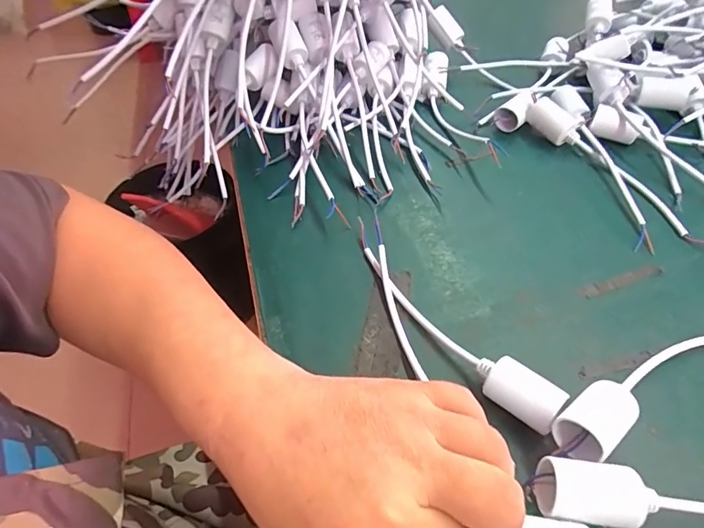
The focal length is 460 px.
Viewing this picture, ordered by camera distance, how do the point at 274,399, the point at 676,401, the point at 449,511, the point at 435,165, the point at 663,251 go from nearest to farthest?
the point at 449,511 < the point at 274,399 < the point at 676,401 < the point at 663,251 < the point at 435,165

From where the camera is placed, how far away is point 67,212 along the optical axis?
0.960 feet

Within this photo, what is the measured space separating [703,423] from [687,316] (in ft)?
0.26

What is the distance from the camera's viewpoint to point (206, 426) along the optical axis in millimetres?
211

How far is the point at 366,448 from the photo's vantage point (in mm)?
189

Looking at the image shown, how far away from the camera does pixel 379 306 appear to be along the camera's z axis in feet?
1.13

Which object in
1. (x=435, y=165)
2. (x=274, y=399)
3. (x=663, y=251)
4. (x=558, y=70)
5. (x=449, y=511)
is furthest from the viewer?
(x=558, y=70)

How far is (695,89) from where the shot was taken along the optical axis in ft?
1.52

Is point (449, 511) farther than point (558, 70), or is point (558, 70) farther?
point (558, 70)

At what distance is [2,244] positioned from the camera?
0.24 meters

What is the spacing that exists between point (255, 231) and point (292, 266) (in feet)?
0.18

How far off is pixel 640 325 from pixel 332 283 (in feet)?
0.73

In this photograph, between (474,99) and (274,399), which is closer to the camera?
(274,399)

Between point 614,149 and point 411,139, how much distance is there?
0.20m

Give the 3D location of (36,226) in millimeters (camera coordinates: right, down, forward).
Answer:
(-180, -22, 265)

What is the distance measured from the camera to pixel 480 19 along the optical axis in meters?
1.08

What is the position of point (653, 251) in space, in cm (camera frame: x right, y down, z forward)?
(23.8, -1.0, 36.6)

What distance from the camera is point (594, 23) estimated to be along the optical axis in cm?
53.9

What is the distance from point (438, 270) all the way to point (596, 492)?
18.4cm

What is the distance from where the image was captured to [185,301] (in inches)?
9.96

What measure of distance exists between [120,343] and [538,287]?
0.29 m

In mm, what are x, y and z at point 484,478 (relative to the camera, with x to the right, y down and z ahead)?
(52, 85, 183)

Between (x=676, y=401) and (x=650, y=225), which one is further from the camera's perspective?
(x=650, y=225)
